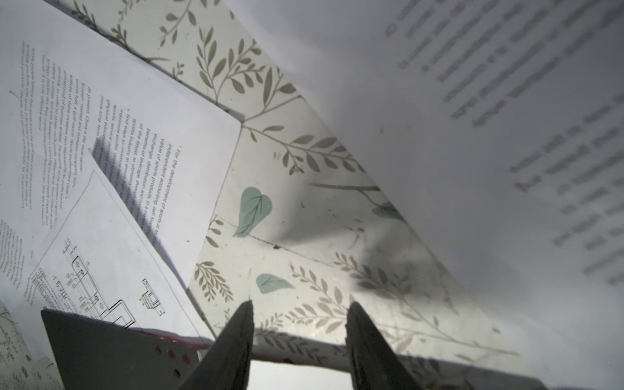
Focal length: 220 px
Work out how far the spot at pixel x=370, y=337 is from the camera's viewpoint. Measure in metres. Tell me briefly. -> Along the camera's viewing axis, the spot at pixel x=370, y=337 is 0.074 metres out.
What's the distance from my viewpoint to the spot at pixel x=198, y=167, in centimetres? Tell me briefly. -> The camera sees the spot at pixel x=198, y=167 at a depth of 12.5 centimetres.
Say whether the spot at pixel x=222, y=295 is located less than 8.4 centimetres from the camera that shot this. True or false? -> False.
